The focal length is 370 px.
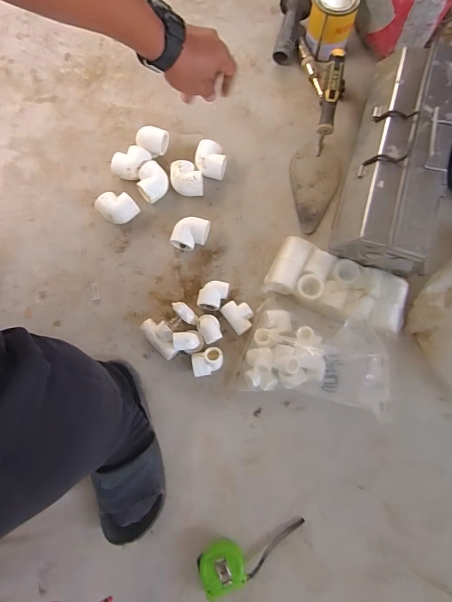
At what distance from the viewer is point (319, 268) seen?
61.5cm

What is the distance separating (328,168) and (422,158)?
0.173 metres

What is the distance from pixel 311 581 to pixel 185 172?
69.8 cm

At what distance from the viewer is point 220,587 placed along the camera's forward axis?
0.530m

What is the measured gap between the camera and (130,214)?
65.7cm

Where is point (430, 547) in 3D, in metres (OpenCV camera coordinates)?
(0.314, 0.380, 0.565)

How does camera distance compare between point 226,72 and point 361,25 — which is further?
point 361,25

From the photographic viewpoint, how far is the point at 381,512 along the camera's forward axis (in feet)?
1.886

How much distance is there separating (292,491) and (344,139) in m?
0.638

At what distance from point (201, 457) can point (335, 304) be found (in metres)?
0.334

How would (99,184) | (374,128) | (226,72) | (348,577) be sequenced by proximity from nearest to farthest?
(226,72) → (348,577) → (374,128) → (99,184)

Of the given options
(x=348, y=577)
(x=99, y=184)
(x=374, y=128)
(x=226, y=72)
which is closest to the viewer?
(x=226, y=72)

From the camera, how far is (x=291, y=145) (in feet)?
2.348

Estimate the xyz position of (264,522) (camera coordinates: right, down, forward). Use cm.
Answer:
(6.0, 34.8, 57.7)

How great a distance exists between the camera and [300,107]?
730mm

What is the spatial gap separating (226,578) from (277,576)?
89 millimetres

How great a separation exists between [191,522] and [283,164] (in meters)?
0.646

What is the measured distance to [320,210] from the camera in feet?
2.224

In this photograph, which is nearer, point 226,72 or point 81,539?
point 226,72

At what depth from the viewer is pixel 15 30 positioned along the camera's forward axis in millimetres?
762

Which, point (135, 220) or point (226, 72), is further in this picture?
point (135, 220)

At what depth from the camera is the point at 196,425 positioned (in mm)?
610

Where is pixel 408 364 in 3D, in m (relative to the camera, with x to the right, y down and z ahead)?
(0.311, 0.108, 0.627)
